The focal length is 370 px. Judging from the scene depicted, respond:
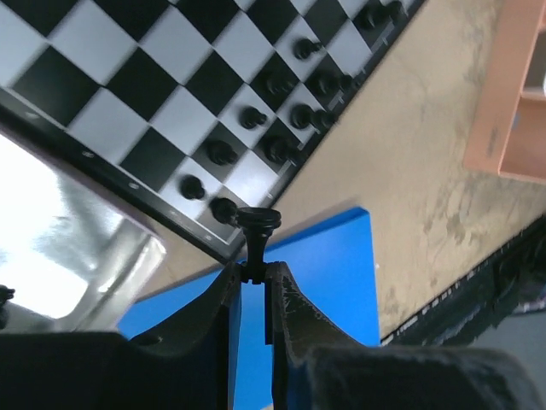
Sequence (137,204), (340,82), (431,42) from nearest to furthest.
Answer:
(137,204), (340,82), (431,42)

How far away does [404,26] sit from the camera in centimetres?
30.4

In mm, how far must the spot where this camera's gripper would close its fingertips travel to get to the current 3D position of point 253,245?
15

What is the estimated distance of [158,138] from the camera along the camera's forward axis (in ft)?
0.757

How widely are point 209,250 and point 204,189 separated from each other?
0.155 ft

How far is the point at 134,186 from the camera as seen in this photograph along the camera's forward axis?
0.758 feet

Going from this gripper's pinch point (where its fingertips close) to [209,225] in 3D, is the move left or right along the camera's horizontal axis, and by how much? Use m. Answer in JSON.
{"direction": "left", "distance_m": 0.040}

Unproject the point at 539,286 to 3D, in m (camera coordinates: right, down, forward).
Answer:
(0.417, 0.127, 0.560)

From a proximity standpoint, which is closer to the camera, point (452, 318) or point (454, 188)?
point (454, 188)

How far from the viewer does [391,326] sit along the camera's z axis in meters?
0.423

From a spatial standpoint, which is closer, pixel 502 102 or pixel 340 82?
pixel 340 82

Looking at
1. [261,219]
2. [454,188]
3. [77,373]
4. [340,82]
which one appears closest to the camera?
[77,373]

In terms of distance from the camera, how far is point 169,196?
24.3 cm

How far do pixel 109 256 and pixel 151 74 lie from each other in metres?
0.121

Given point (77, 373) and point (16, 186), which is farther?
point (16, 186)

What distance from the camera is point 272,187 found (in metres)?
0.280

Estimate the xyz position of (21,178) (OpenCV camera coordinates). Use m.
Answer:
(-0.145, -0.015, 0.212)

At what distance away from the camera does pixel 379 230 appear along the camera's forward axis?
1.223ft

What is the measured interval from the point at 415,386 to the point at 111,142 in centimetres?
22.3

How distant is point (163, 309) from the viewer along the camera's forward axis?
0.895 ft

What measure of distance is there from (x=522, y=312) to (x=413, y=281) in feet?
0.938

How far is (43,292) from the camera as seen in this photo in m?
0.235

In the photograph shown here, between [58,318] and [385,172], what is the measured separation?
29.6cm

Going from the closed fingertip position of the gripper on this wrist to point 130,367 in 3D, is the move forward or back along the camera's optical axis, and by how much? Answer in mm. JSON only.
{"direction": "back", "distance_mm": 109}

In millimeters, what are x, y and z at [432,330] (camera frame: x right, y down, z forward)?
(203, 159, 459)

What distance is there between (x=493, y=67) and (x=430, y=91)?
9.2cm

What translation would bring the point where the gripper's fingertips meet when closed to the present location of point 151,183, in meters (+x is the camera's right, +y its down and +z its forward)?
(-0.072, -0.040, 0.088)
